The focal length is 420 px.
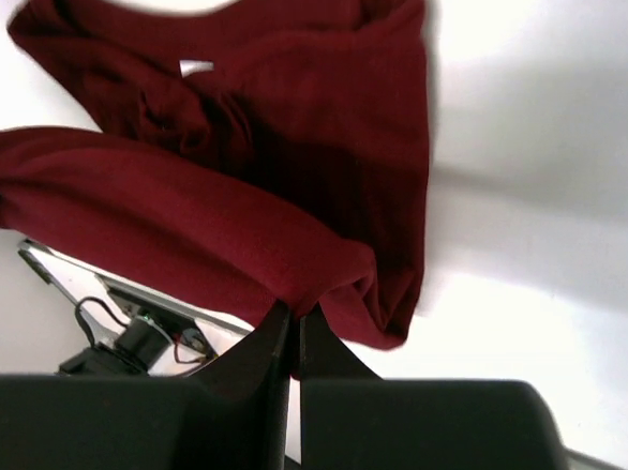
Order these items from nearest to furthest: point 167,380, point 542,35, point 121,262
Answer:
point 167,380 < point 542,35 < point 121,262

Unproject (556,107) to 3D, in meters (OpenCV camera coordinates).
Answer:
(0.085, -0.044, 0.146)

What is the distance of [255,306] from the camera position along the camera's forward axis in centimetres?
16.1

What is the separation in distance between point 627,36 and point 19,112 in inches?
17.02

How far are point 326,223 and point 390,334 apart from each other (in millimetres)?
81

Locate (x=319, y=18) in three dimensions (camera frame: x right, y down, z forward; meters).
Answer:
(0.002, -0.085, 0.167)

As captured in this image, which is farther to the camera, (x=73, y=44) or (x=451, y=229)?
(x=73, y=44)

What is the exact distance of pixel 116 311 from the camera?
693 mm

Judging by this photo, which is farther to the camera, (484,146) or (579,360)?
(579,360)

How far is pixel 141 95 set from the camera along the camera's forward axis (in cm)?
23.9

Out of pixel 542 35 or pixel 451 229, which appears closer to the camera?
pixel 542 35

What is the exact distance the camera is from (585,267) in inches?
7.27

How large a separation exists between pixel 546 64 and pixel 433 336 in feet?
0.639

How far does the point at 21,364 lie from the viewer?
781 millimetres

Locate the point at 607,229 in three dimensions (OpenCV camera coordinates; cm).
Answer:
(11.8, -0.2, 16.7)

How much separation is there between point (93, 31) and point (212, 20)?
0.086 meters

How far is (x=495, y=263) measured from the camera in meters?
0.210

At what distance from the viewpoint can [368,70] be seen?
0.558ft

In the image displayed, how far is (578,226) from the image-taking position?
0.173m

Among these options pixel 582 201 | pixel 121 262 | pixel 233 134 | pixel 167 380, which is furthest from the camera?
pixel 233 134

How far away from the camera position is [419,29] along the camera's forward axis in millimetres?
149

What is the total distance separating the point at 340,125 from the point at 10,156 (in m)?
0.158

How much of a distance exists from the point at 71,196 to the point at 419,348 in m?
0.244
